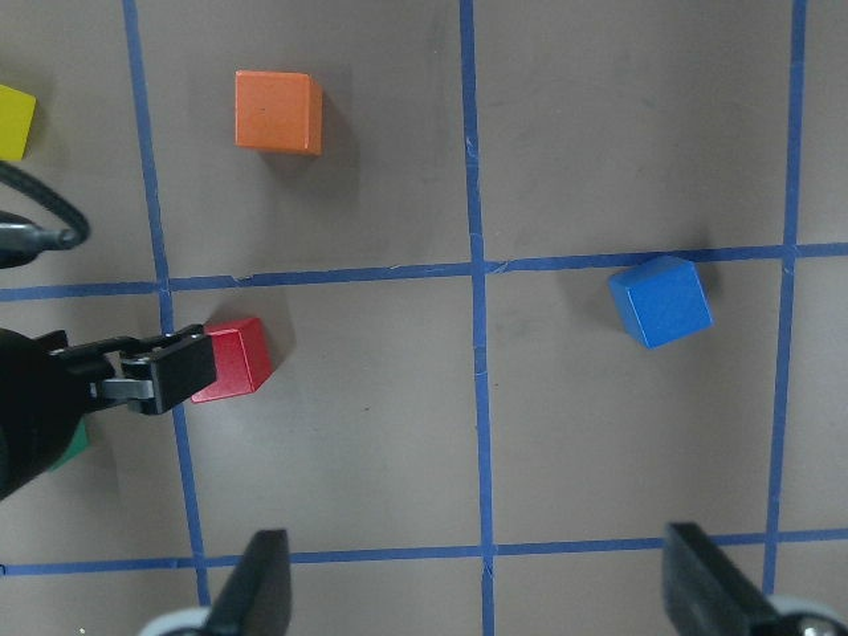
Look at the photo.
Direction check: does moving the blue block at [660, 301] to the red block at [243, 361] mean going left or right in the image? left
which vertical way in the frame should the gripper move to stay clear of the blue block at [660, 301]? down
